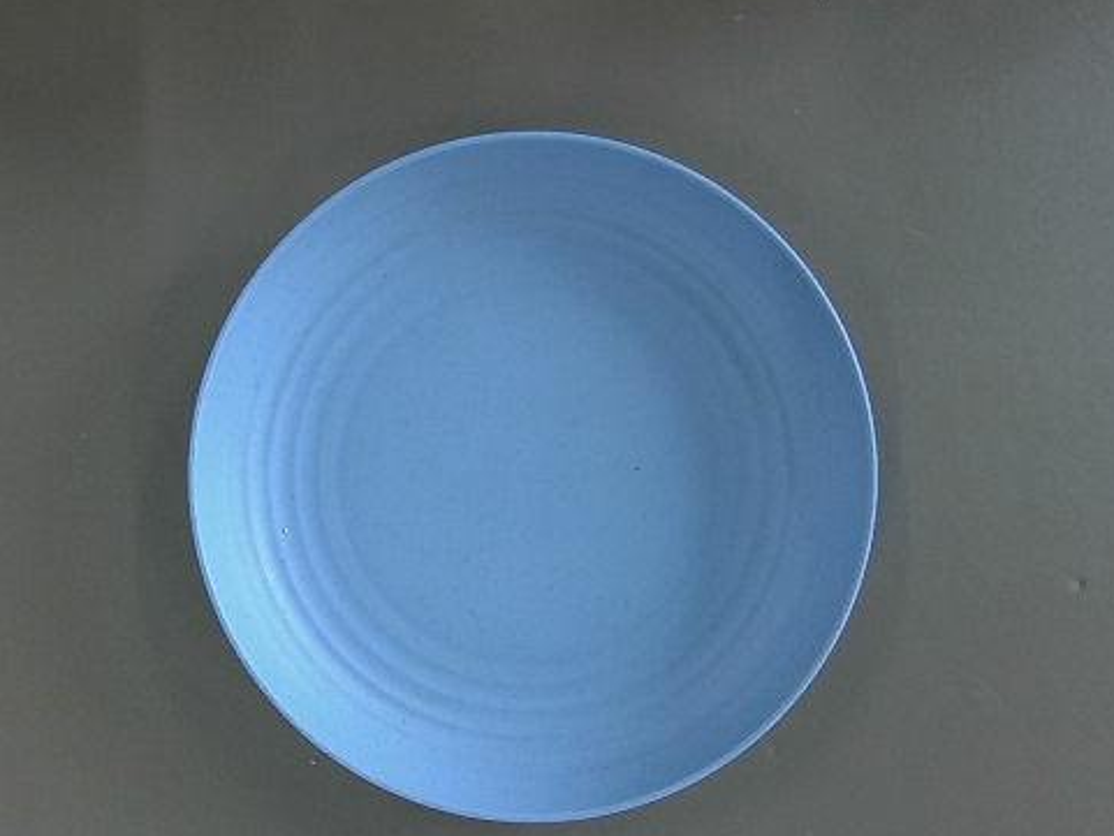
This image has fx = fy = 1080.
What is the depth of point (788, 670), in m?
0.358
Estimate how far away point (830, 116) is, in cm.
38.7
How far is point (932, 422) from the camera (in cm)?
38.3
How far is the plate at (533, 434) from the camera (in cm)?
35.8
